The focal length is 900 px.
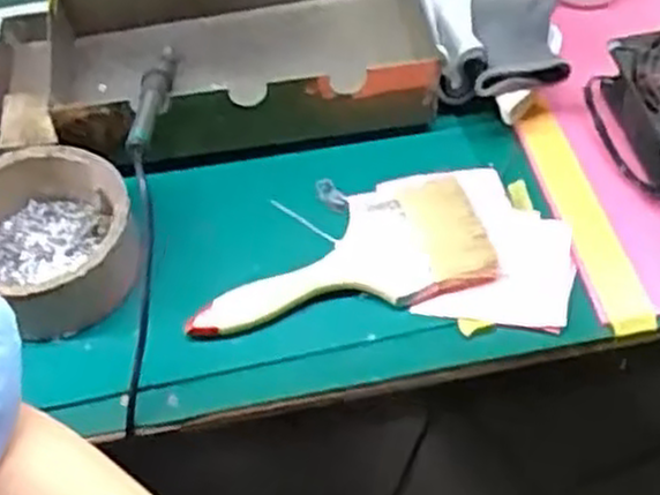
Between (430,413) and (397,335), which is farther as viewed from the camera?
(430,413)

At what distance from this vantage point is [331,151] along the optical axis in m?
0.66

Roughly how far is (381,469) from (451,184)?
2.056ft

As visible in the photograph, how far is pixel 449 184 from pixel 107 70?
28.3 centimetres

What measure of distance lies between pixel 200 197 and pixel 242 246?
5.1cm

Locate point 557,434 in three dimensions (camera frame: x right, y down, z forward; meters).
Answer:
(0.275, 0.226, 1.095)

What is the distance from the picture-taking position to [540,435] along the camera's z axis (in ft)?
3.62

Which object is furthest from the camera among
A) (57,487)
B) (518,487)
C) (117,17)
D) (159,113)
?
(518,487)

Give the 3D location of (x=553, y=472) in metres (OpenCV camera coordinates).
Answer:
(0.269, 0.271, 1.091)

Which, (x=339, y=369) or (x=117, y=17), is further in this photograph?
(x=117, y=17)

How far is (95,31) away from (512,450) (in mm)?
704

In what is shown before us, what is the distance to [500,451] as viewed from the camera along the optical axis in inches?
43.85

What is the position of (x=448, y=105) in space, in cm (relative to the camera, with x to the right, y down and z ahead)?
(8.8, -10.5, 67.2)

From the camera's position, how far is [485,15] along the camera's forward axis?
2.127 ft

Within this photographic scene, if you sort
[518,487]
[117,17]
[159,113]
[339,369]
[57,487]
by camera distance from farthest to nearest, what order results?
[518,487], [117,17], [159,113], [339,369], [57,487]

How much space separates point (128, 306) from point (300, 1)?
1.002 feet

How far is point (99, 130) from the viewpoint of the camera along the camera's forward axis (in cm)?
62.5

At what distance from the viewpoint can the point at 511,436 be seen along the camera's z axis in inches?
43.71

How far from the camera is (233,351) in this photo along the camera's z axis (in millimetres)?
558

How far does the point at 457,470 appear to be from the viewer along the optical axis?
1122 millimetres

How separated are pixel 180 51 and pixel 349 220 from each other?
0.21m

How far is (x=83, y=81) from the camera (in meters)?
0.70

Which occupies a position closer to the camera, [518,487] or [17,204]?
[17,204]
